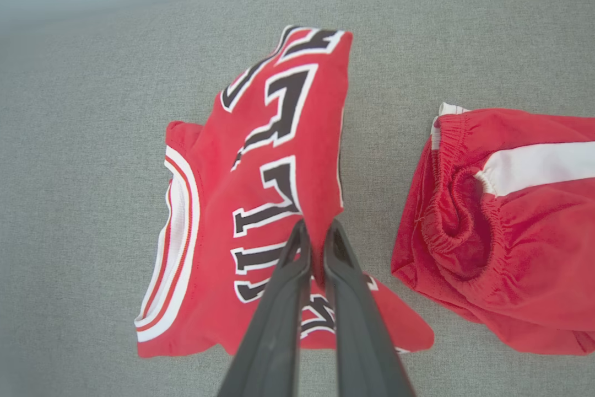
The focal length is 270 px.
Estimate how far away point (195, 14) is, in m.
0.29
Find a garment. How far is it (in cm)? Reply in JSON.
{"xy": [512, 229], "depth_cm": 17.9}
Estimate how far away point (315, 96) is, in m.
0.09
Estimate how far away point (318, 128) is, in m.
0.09
